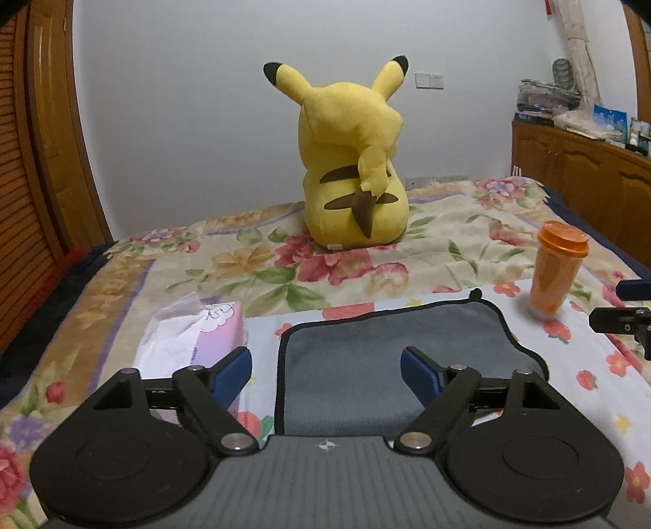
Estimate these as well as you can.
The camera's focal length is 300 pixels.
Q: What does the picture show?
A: A gripper faces a bed with a floral cover, holding a yellow plush toy, a grey mat, a pack of tissues and a cup with a lid.
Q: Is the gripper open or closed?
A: It is open.
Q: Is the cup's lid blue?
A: No, the cup's lid is orange.
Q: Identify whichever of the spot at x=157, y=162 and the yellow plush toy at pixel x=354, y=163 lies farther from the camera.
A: The spot at x=157, y=162 is the farther one.
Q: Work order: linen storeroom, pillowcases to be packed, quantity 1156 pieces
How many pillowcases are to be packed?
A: The work order lists 1156 pillowcases to be packed.
